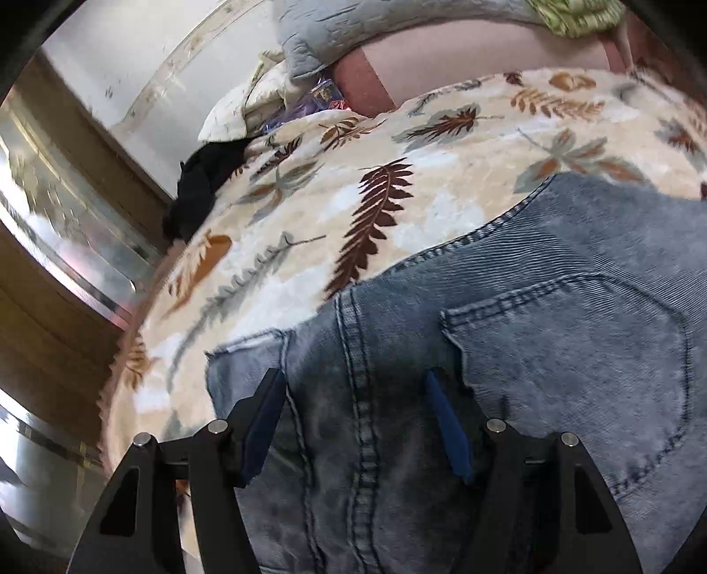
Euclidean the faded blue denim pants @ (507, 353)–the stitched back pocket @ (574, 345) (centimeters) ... 3.1
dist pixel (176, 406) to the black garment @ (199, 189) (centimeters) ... 53.0
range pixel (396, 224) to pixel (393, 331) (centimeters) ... 12.8
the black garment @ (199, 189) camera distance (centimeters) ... 53.4
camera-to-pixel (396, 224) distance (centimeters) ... 21.7
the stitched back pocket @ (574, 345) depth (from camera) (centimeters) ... 8.2
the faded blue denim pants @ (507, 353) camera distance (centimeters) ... 9.4
